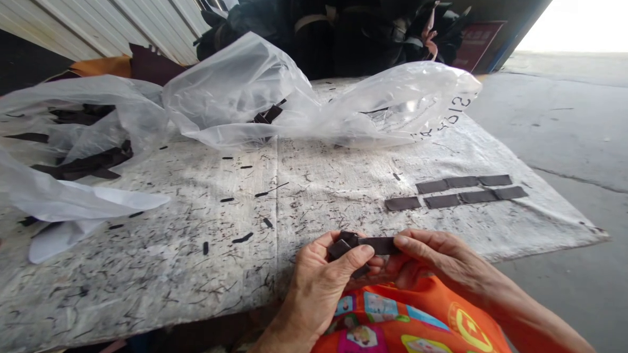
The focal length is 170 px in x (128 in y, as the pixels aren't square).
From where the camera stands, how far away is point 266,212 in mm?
265

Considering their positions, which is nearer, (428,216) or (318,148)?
(428,216)

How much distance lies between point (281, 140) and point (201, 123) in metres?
0.14

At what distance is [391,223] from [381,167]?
0.405ft

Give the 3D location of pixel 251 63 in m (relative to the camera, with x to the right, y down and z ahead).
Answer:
(-0.091, -0.222, 0.245)

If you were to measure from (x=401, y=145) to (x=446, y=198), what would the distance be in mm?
149

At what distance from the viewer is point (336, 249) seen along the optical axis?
199 mm

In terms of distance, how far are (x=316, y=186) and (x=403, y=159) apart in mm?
171

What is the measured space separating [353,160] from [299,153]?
0.11 m

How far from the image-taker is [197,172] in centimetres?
32.0

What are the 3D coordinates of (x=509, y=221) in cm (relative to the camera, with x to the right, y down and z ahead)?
(29.0, 8.9, 21.7)

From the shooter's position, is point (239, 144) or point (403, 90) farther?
point (239, 144)

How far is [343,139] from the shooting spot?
11.92 inches

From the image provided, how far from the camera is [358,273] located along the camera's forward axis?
0.604 ft

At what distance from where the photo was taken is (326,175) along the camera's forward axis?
29.2cm

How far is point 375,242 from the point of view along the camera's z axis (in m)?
0.19

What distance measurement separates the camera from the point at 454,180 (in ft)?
0.84

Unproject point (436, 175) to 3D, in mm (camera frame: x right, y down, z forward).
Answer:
(212, -2, 264)

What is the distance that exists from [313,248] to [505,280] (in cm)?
17.8

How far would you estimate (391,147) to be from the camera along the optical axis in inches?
12.15
